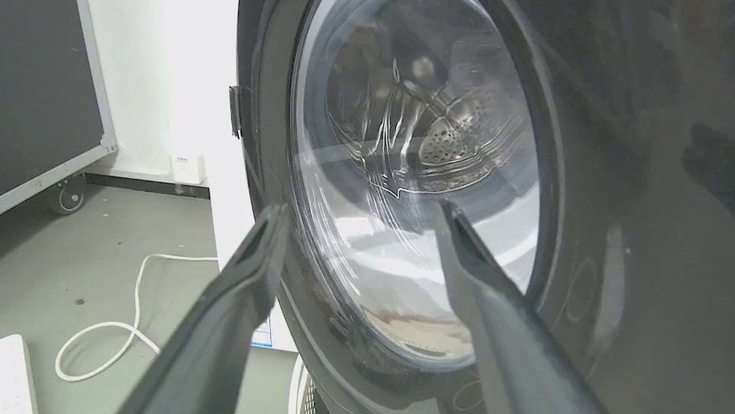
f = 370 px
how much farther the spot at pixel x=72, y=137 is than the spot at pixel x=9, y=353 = 34.7cm
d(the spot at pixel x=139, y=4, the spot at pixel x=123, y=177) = 55.4cm
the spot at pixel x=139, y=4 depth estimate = 91.6cm
